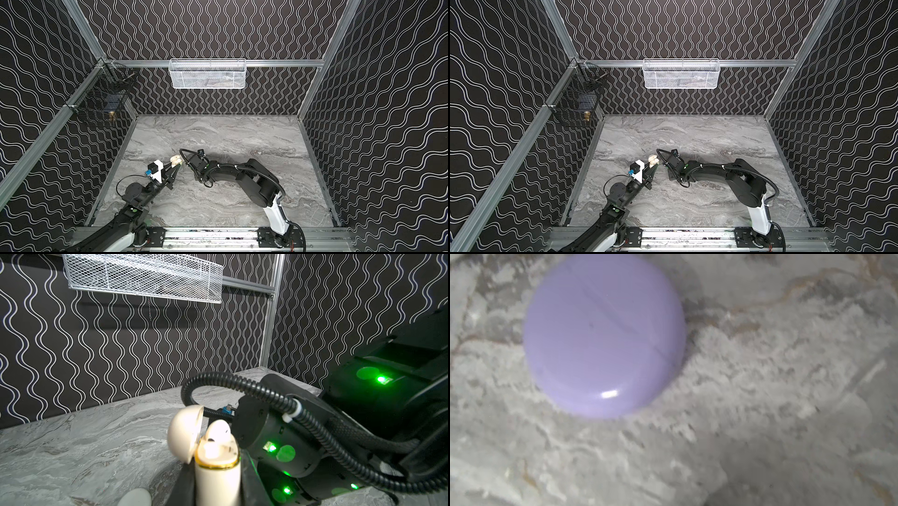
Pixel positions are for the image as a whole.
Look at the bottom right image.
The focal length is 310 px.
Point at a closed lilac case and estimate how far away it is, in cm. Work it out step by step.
Location: (605, 332)
Endpoints: (544, 393), (663, 273)
Size in pixels = sqrt((663 - 544)**2 + (393 - 273)**2) = 169 px
Real size ~ 4.8 cm
Distance from the camera = focal length * real size / size in pixels = 310 * 4.8 / 169 = 8.8 cm
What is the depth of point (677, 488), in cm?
10.3
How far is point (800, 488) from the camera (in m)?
0.101
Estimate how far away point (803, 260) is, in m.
0.109
